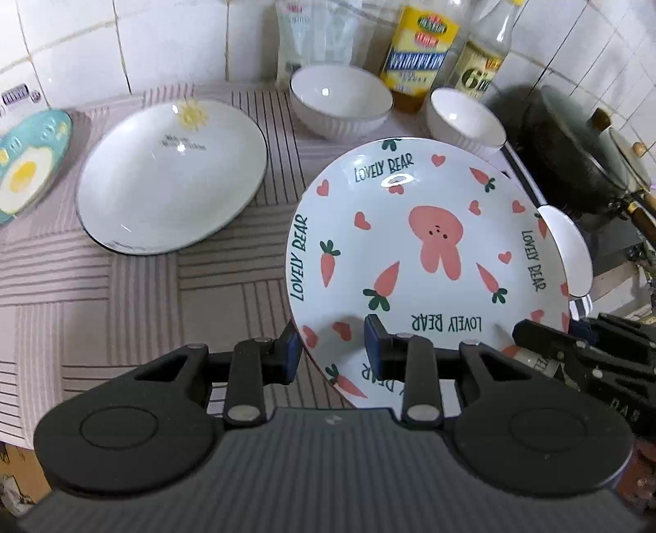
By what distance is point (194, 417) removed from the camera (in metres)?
0.056

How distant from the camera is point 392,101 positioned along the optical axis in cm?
30.6

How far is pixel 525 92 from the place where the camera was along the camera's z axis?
18.31 inches

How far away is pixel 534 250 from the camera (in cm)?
20.6

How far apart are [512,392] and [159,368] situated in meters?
0.098

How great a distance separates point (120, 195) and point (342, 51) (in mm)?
299

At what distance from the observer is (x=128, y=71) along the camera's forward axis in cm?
26.8

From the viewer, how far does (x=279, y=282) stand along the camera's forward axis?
0.815 ft

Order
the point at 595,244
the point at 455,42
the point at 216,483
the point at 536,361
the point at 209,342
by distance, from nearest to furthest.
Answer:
the point at 216,483, the point at 536,361, the point at 209,342, the point at 455,42, the point at 595,244

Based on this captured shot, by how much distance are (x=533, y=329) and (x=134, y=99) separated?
1.597 ft

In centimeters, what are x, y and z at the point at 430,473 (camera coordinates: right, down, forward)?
(1.8, 3.9, 4.4)

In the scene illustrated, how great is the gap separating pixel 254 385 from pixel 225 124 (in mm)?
296

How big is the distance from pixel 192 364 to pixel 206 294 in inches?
6.48

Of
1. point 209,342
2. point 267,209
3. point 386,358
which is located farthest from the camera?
point 267,209

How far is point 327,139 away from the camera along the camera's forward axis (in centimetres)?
33.3

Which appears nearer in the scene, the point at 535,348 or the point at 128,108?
the point at 535,348

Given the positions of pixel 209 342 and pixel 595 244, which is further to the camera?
pixel 595 244

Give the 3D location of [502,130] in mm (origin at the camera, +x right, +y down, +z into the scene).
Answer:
(228, -172, 342)

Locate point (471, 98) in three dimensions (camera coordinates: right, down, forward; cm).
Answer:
(19.6, -22.6, 35.7)

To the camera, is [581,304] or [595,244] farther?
[595,244]

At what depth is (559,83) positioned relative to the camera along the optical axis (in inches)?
17.14

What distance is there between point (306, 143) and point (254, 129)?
0.066 meters

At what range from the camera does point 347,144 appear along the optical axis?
33.5 cm
